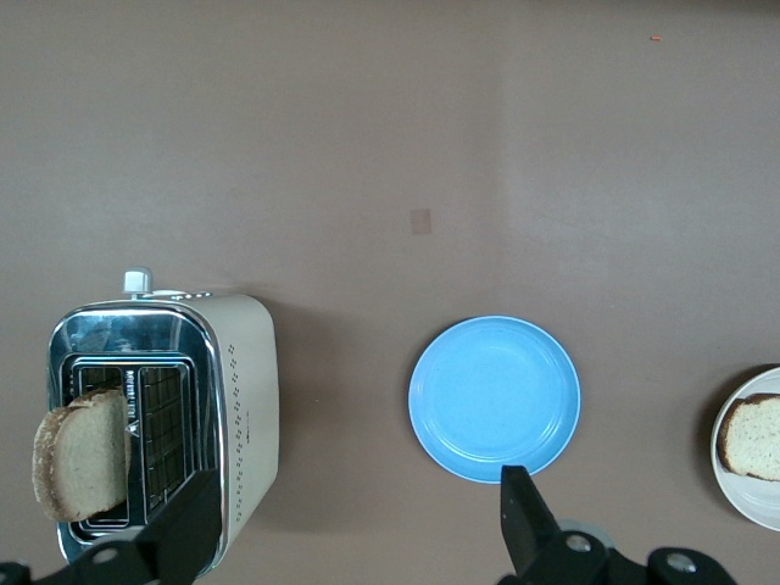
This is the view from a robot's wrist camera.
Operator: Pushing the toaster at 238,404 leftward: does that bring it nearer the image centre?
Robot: no
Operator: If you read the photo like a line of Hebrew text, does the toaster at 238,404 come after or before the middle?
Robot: after
